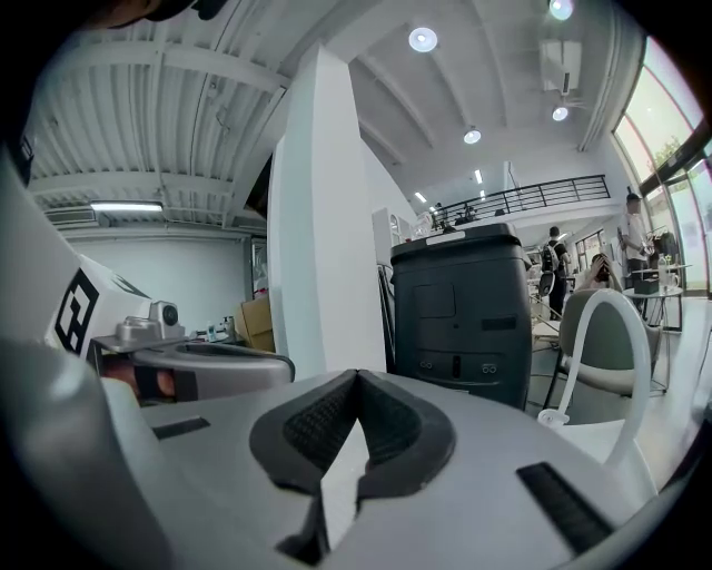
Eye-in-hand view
Operator: How far is pixel 211,225 away from pixel 257,346 in metres? No need to be exact.
Robot: 3.1 m
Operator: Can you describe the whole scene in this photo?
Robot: A wide, fisheye view looks past a gripper's dark jaws into a bright indoor space with white walls and a high white ceiling. A white pillar and a large dark case stand in the middle, with grey equipment on the left. On the right there are a few people, a chair and tall windows, with a railed upper level behind.
Operator: Check: pixel 257,346 nearer than 2 m to camera? (Y/N)
Robot: Y
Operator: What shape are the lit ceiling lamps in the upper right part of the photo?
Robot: Round
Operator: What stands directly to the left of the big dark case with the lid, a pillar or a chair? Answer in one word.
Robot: Pillar
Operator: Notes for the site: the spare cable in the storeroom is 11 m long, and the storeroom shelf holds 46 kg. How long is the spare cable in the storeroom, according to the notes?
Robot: 11 m
Operator: Give the 3D distance separating the spot at 463,312 and pixel 417,148. Answer in metres. No need to be exact.
Robot: 6.7 m
Operator: Pick the farther one: the spot at 463,312 or pixel 219,180.
Robot: pixel 219,180
